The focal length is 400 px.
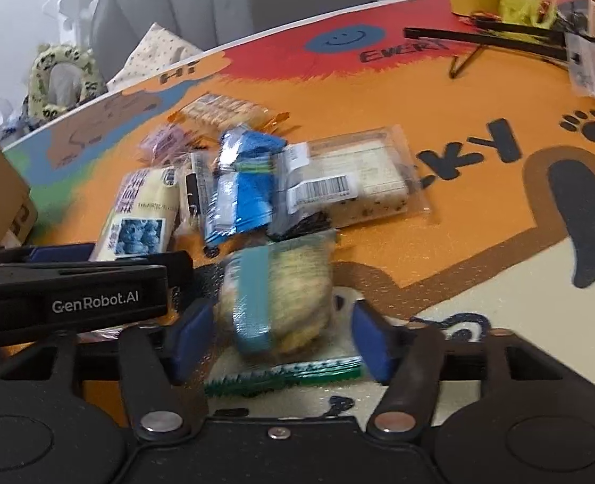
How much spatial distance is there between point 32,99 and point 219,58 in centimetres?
149.1

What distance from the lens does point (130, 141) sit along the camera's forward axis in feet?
1.184

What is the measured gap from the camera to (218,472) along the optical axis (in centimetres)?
4.9

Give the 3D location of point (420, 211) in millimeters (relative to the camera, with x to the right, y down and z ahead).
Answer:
(66, -16, 206)

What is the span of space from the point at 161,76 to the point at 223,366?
1.471 ft

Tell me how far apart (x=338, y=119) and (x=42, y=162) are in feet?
1.166

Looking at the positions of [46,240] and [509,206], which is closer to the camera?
[509,206]

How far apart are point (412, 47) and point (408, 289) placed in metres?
0.289

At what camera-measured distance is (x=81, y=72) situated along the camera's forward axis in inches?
55.14

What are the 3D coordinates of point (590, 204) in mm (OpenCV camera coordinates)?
(162, -17, 175)

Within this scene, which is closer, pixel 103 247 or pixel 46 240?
pixel 103 247

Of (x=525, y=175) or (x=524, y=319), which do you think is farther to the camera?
(x=525, y=175)

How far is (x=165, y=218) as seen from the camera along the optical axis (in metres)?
0.217

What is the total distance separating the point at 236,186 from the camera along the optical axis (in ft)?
0.657

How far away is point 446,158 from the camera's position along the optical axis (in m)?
0.230

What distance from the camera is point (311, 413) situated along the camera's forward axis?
14.7cm

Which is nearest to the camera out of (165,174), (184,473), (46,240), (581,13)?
(184,473)

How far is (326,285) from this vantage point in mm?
145

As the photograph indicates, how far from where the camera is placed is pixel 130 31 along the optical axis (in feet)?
2.987

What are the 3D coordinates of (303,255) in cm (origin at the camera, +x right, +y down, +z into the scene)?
(0.2, 0.5, 15.2)

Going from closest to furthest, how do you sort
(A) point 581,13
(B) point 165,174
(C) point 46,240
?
(B) point 165,174 < (C) point 46,240 < (A) point 581,13

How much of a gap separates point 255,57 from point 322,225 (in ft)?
1.049

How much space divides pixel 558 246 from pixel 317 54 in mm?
326
